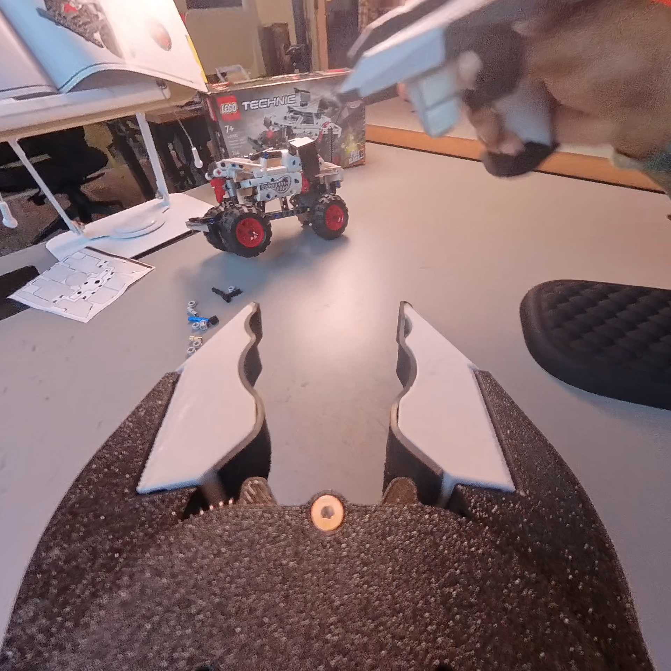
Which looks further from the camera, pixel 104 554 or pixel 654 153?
pixel 654 153

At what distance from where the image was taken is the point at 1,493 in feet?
0.627

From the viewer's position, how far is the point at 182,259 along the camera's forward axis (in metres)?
0.380

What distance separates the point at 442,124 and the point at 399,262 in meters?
0.164

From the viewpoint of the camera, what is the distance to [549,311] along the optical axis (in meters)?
0.248

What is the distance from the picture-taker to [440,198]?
458 mm

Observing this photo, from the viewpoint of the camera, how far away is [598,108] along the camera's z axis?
170 millimetres

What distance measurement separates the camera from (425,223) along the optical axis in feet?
1.331

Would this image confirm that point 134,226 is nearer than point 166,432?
No

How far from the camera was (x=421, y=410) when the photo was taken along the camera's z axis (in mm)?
78

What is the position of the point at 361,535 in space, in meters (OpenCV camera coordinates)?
(0.005, 0.035, 0.049)

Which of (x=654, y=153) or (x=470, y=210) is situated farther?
(x=470, y=210)

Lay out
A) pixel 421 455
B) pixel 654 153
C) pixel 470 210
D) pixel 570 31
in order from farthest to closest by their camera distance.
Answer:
pixel 470 210, pixel 654 153, pixel 570 31, pixel 421 455

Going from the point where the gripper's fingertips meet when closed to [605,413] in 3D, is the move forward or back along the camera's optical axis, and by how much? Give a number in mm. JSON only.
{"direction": "forward", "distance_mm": 50}

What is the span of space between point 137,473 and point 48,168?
2359mm

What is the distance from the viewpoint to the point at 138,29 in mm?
322

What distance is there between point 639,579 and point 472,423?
17.1 centimetres

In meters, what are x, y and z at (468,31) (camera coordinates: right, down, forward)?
(0.069, -0.158, 0.146)

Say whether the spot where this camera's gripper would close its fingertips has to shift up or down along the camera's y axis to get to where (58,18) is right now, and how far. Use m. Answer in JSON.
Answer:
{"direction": "up", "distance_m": 0.297}

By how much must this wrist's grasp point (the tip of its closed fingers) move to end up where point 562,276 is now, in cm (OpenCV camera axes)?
(24.8, -5.0, 15.5)

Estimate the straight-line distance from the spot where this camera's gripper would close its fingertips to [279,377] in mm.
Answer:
113

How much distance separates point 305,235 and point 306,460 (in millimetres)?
312

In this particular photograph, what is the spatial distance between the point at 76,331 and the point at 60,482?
16.8 cm

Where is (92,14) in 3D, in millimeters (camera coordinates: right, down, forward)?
(-252, -334, 293)

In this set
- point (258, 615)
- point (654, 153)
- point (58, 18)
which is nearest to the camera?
point (258, 615)

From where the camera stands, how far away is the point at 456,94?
0.178m
